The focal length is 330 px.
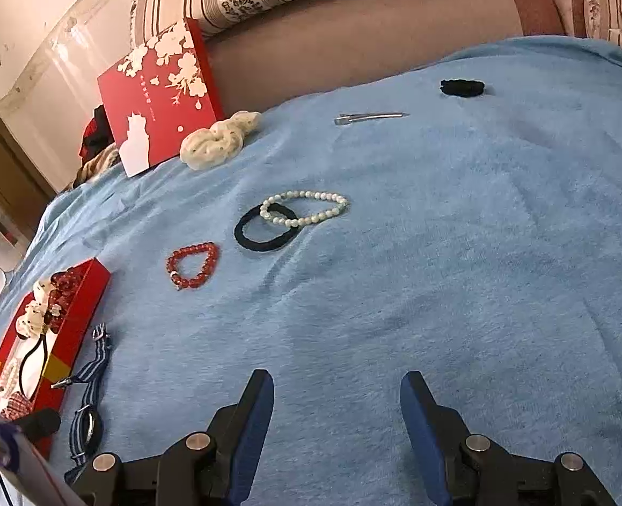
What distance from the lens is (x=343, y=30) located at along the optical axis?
0.46 metres

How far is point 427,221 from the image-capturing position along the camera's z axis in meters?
0.21

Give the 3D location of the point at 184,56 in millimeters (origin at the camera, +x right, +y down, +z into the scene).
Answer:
(-212, -331, 449)

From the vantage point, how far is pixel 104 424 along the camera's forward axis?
0.631 ft

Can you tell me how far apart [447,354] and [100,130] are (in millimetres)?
1016

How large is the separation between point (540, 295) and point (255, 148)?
35.6 cm

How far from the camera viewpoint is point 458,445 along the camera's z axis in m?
0.07

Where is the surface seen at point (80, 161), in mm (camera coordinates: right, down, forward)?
(-936, -397, 1065)

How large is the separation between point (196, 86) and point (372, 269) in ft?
1.50

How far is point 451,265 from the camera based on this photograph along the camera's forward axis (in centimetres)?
17.8

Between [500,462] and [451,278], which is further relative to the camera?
[451,278]

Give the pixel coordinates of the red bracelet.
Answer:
[191,265]

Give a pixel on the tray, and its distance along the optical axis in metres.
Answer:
(72, 319), 0.270 metres

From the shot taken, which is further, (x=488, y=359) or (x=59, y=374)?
(x=59, y=374)

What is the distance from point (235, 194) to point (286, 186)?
0.188 ft

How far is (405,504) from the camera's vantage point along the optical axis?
101 millimetres

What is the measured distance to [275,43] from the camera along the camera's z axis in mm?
494

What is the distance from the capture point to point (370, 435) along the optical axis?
13.0 centimetres

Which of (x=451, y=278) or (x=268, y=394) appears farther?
(x=451, y=278)

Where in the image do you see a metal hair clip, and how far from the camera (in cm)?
(362, 117), 35.0 cm
